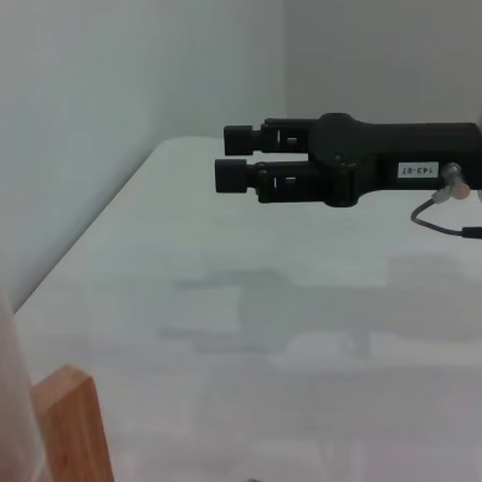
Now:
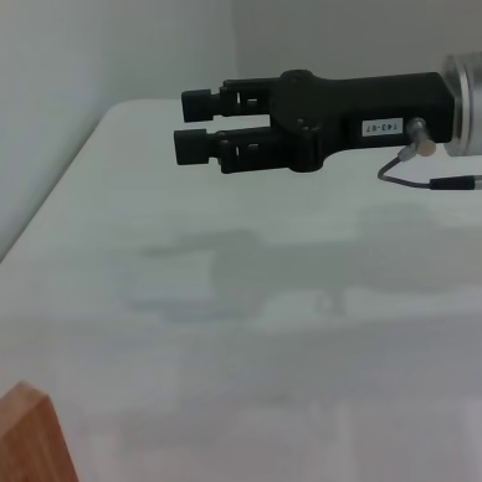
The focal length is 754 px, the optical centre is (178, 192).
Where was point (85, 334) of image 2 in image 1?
[112, 355]
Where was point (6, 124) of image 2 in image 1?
[54, 149]
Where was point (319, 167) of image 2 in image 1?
[354, 203]
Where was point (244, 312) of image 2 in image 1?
[269, 346]
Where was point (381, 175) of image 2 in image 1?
[414, 218]
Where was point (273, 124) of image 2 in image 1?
[311, 160]
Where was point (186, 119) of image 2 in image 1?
[227, 153]
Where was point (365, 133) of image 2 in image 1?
[401, 175]
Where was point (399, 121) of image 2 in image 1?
[435, 165]
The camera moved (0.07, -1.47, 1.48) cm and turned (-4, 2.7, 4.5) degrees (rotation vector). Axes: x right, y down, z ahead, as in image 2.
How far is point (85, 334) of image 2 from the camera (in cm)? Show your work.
In image 1: (112, 355)
Lens distortion: small
Without the rotation = (112, 355) rotated by (4, -2.7, -4.5) degrees = (88, 307)
Parallax in y = 307 - 334 = -27 px
Pixels from centre = 307 - 192 = 115 px
Depth = (focal length * move down - pixels from centre * move ahead) / parallax = (754 * (-1.47) - 115 * 1.48) / (-27) = (-1108.38 - 170.2) / (-27) = -1278.58 / (-27) = 47.4 cm
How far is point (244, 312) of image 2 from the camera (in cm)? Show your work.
In image 1: (269, 346)
Lens distortion: small
Without the rotation = (269, 346) rotated by (4, -2.7, -4.5) degrees = (242, 285)
Parallax in y = 285 - 312 = -27 px
Pixels from centre = 285 - 192 = 93 px
Depth = (focal length * move down - pixels from centre * move ahead) / parallax = (754 * (-1.47) - 93 * 1.48) / (-27) = (-1108.38 - 137.64) / (-27) = -1246.02 / (-27) = 46.1 cm
